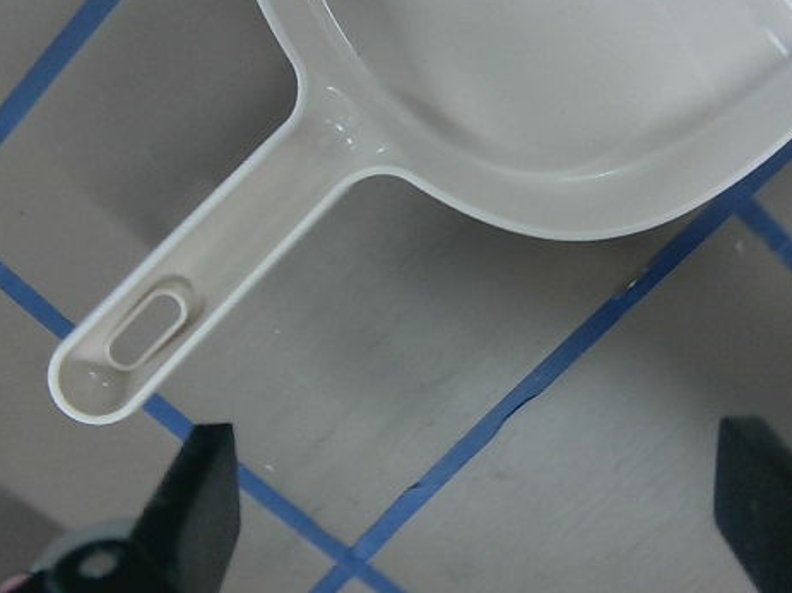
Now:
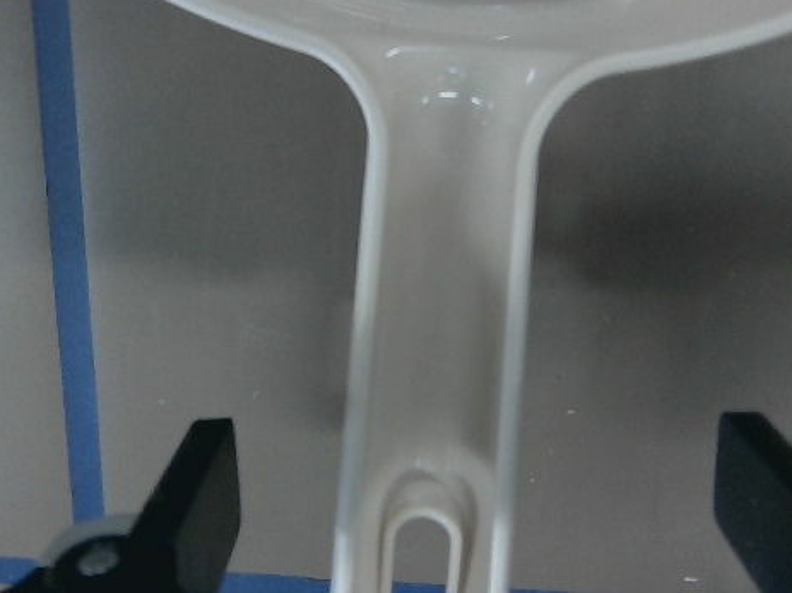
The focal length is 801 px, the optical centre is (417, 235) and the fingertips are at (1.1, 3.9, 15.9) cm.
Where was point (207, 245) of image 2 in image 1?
[155, 96]
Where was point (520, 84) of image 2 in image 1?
[373, 150]
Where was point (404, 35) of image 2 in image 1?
[347, 87]
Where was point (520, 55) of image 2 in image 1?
[384, 136]
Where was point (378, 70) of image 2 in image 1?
[316, 92]
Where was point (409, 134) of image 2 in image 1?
[307, 130]
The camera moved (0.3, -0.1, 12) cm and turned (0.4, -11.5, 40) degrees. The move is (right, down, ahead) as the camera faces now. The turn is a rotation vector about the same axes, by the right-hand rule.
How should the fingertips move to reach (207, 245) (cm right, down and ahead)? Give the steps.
Match in image 1: (155, 96)
Lens distortion: small
Without the rotation = (155, 96) rotated by (-0.4, 11.5, -40) degrees = (288, 247)
Parallax in x = 288 − 207 = 81 px
Pixels from centre = 288 − 417 = -129 px
Depth = (focal length × move right − pixels from centre × move ahead) ÷ parallax = (801 × 0.3 − (-129) × 12) ÷ 81 = (240.3 − (-1548)) ÷ 81 = 1788.3 ÷ 81 = 22.1 cm
Right of the camera = (x − centre x) × depth ÷ focal length = (207 − 417) × 22.1 ÷ 801 = -5.8 cm
Down from the camera = (y − centre y) × depth ÷ focal length = (245 − 235) × 22.1 ÷ 801 = 0.3 cm
From the fingertips = (right, down, depth) − fingertips = (-5.8, 0.3, 22.1) − (1.1, 3.9, 15.9) = (-6.9, -3.6, 6.2) cm
Would closing now pinch that exact spot? no
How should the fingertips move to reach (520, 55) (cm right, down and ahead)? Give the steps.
Match in image 1: (384, 136)
Lens distortion: small
Without the rotation = (384, 136) rotated by (-0.4, 11.5, -40) degrees = (478, 131)
Parallax in y = 131 − 55 = 76 px
Pixels from centre = 131 − 235 = -104 px
Depth = (focal length × move down − pixels from centre × move ahead) ÷ parallax = (801 × (-0.1) − (-104) × 12) ÷ 76 = (-80.1 − (-1248)) ÷ 76 = 1167.9 ÷ 76 = 15.4 cm
Right of the camera = (x − centre x) × depth ÷ focal length = (520 − 417) × 15.4 ÷ 801 = 2.0 cm
Down from the camera = (y − centre y) × depth ÷ focal length = (55 − 235) × 15.4 ÷ 801 = -3.5 cm
From the fingertips = (right, down, depth) − fingertips = (2.0, -3.5, 15.4) − (1.1, 3.9, 15.9) = (0.9, -7.4, -0.5) cm
Would closing now pinch that exact spot? no
